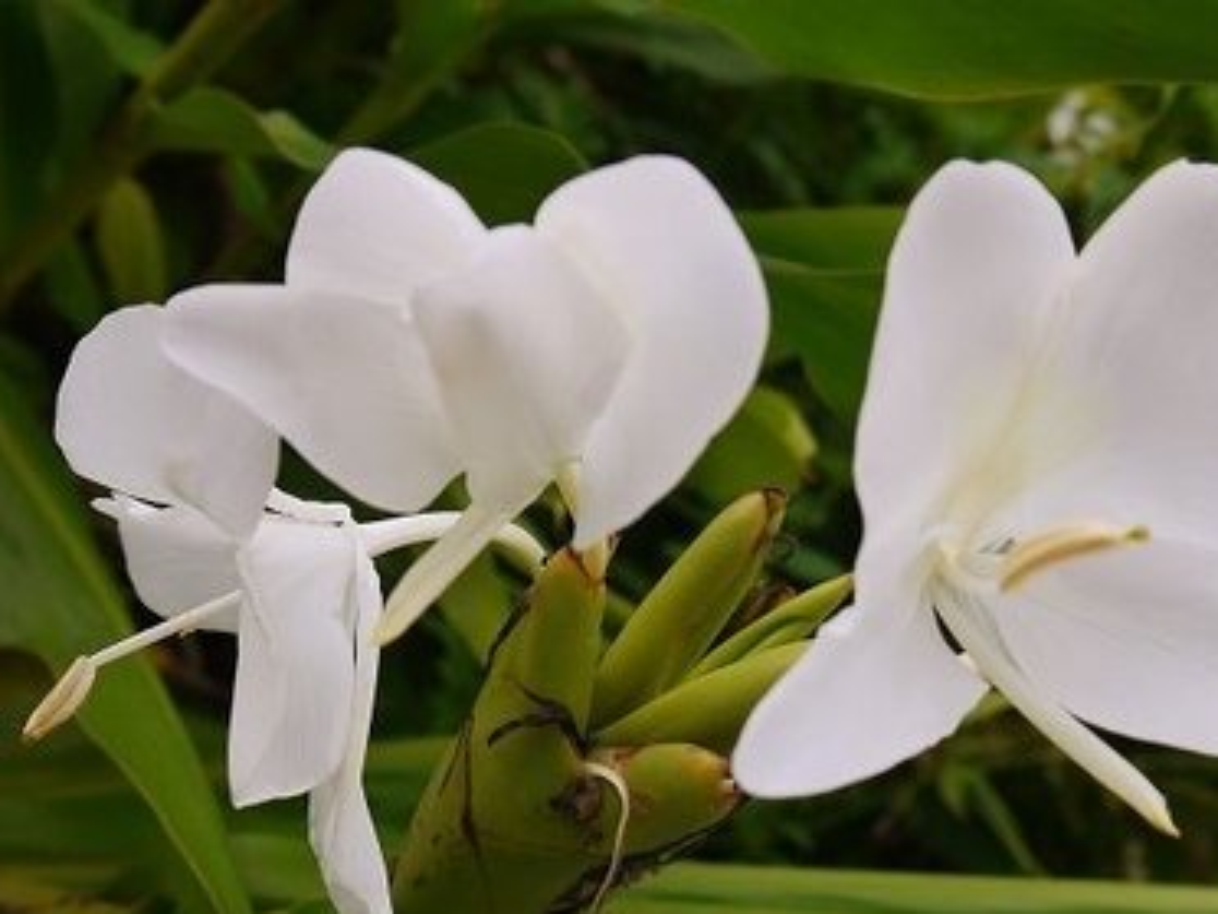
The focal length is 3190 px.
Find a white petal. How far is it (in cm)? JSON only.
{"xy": [1209, 660], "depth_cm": 34.8}
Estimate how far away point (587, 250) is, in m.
0.329
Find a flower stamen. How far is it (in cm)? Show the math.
Position in the image: (106, 656)
Edge pixels: (24, 725), (240, 591)
Size in the image = √((240 - 24)² + (725 - 591)²) = 254 px
True size ≈ 3.0 cm
Distance = focal length · true size / size in the image = 3190 · 3.0 / 254 = 37.7 cm
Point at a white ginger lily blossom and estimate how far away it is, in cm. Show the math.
Position in the image: (1082, 499)
Edge pixels: (1062, 748), (1160, 171)
Size in the image = √((1160 - 1062)² + (748 - 171)²) = 585 px
True size ≈ 6.3 cm
Distance = focal length · true size / size in the image = 3190 · 6.3 / 585 = 34.4 cm
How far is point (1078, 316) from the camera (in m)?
0.340
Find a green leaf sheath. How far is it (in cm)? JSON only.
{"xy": [512, 791], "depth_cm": 39.2}
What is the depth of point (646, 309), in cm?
32.6
